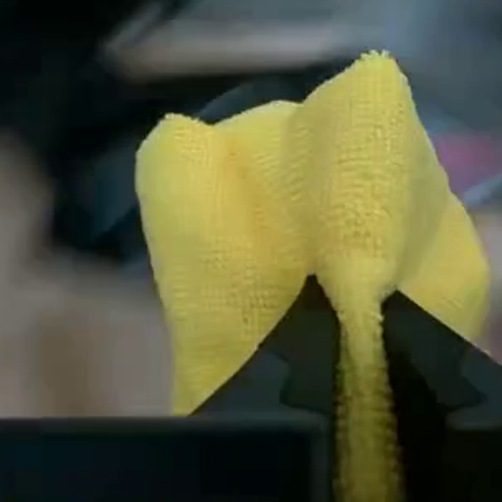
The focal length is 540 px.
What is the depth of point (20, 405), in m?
0.286
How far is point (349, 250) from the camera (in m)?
0.092
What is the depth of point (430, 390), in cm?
6.4
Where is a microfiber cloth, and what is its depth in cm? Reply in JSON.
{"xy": [296, 192], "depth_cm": 10.4}
